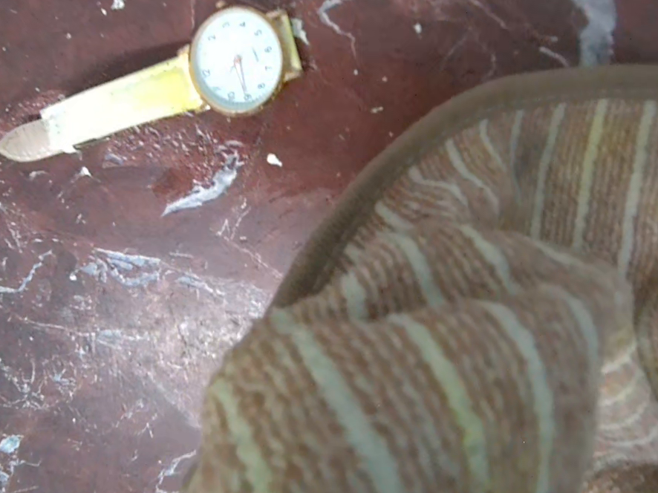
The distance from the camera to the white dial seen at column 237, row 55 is 0.158 meters.
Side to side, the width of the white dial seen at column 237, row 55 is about 0.030 meters.
